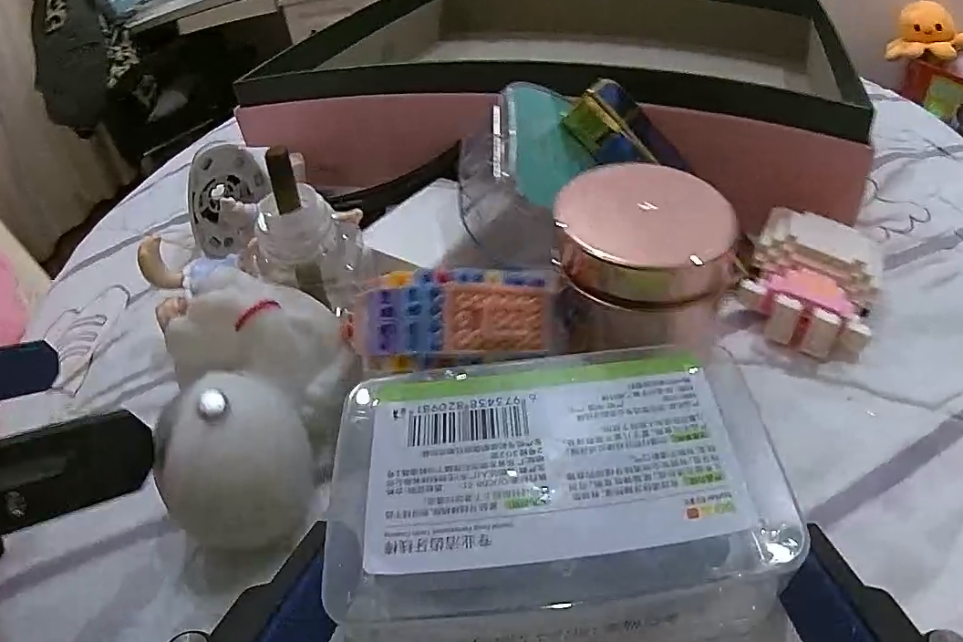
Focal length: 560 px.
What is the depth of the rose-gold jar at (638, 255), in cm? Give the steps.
Actual size ~ 4.2 cm
Edges: (557, 260), (734, 251)
Size in pixels = sqrt((734 - 557)**2 + (260 - 251)**2) = 177 px
Distance = focal length * actual size / size in pixels = 560 * 4.2 / 177 = 13.3 cm
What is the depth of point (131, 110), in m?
1.267
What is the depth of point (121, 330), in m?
0.183
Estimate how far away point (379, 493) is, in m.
0.098
